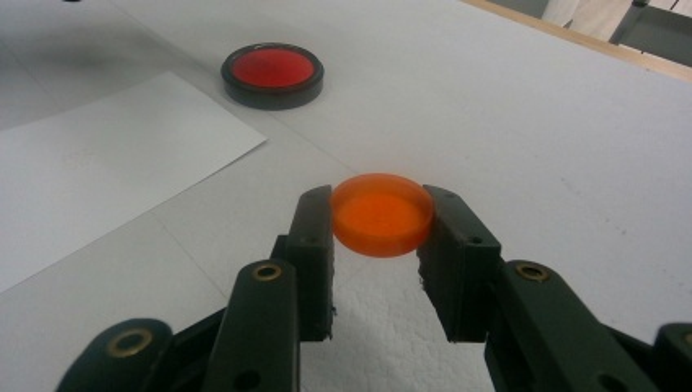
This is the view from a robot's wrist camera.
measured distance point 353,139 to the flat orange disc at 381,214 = 5.4 inches
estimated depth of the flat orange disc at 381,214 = 3.3 inches
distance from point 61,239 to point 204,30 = 8.4 inches
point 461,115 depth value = 9.5 inches
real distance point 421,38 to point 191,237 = 10.5 inches
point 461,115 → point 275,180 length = 5.4 inches
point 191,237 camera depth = 6.2 inches
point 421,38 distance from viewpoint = 12.6 inches
